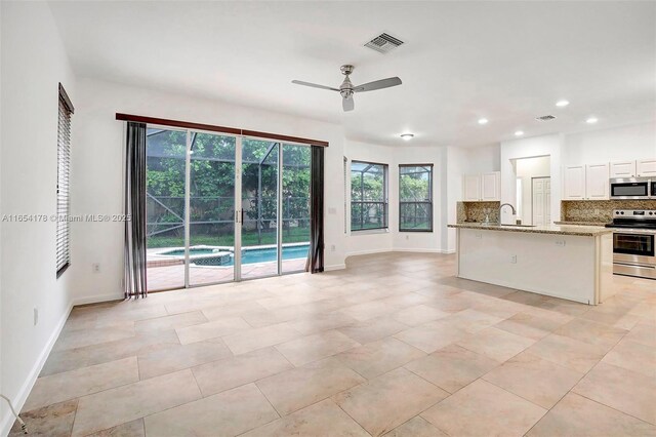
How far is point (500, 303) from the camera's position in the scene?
426cm

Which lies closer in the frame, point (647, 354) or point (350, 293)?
point (647, 354)

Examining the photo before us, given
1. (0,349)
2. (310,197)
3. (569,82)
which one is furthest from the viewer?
(310,197)

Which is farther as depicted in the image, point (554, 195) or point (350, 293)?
point (554, 195)

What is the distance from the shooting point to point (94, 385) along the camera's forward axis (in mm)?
2318

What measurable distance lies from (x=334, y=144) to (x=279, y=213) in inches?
71.6

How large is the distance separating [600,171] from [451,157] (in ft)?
10.3

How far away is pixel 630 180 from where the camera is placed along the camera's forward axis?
20.2ft

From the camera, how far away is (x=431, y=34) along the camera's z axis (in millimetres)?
3105

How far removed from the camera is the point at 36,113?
252 cm

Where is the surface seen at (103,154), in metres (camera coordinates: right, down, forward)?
(-2.98, -0.85, 4.34)

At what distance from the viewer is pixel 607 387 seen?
2283 millimetres

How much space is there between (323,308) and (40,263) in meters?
2.78

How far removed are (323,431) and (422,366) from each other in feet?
3.52

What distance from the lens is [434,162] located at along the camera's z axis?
880 cm

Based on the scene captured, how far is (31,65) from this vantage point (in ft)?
7.84

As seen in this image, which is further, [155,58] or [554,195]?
[554,195]

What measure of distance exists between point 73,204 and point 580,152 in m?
9.11

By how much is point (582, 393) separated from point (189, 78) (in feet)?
16.3

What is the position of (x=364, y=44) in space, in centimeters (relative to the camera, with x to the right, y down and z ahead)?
(36, -174, 327)

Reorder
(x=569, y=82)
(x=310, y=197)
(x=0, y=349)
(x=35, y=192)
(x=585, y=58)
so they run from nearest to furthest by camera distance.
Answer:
(x=0, y=349) → (x=35, y=192) → (x=585, y=58) → (x=569, y=82) → (x=310, y=197)

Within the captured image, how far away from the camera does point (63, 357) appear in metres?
2.73

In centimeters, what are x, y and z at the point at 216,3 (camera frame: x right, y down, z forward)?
(-91, -176, 268)
